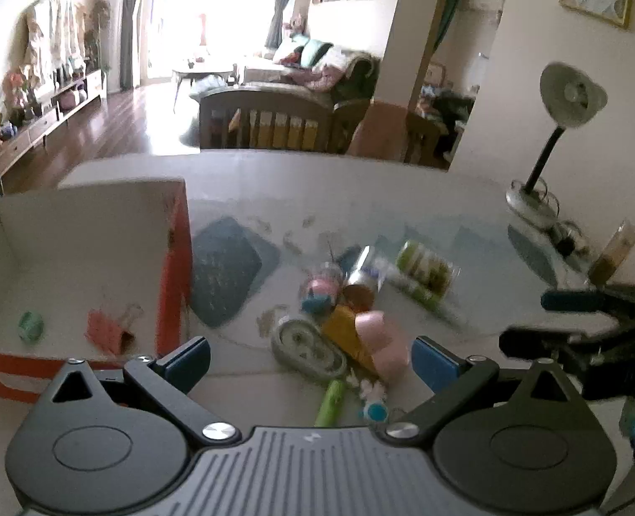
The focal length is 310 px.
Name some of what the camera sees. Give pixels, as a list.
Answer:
- red box [173, 278]
- green ball [30, 326]

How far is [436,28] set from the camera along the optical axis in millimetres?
1646

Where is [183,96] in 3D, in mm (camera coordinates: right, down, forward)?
(-1461, -1783, 2893)

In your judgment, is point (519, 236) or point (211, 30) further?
point (211, 30)

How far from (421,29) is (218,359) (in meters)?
2.312

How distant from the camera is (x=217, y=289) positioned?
13.54 inches

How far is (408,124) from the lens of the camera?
1090 mm

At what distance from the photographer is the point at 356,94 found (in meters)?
1.858

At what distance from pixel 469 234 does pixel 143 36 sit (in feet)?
16.483

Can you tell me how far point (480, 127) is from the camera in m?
1.098

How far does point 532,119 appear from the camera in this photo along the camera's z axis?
835mm

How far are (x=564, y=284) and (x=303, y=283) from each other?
53.8 centimetres

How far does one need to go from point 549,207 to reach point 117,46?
4973 mm

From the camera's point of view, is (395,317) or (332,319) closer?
(332,319)

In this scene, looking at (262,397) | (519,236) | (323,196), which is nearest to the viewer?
(262,397)

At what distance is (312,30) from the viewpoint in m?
3.356

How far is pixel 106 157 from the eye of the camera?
2.031 m

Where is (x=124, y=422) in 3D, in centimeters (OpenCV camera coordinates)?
(-4.2, 3.6, 5.2)
